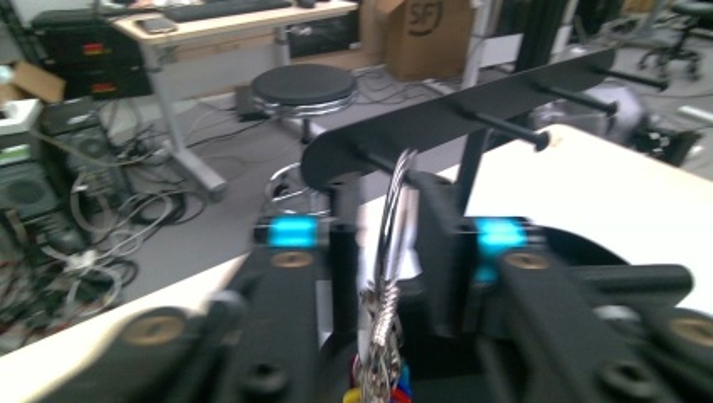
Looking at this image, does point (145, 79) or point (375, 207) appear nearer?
point (375, 207)

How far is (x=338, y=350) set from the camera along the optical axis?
26.8 cm

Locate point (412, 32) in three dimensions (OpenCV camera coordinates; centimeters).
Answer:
(35.6, -107.6, 231.4)

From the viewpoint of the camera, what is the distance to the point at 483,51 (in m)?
1.98

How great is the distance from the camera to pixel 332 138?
13.5cm

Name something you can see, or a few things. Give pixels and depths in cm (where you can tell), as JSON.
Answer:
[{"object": "rack bar", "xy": [466, 121], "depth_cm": 17.8}, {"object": "large wire key ring", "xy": [396, 193]}, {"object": "peg", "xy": [513, 131], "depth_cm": 15.9}]

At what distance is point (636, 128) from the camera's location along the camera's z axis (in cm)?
160.9

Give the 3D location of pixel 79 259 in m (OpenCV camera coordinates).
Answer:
(-0.898, 0.188, 1.174)

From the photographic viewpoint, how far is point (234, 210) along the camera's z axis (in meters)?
1.43

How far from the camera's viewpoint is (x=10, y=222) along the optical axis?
1.10 m

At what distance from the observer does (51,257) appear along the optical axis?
116.8 centimetres

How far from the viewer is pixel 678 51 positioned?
8.830 ft

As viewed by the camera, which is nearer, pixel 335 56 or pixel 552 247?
pixel 552 247

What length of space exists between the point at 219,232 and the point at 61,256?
1.581 feet

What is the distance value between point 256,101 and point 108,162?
0.73m

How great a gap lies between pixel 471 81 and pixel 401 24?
63.0cm

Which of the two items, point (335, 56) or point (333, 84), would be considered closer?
point (333, 84)

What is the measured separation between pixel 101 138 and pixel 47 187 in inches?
10.08
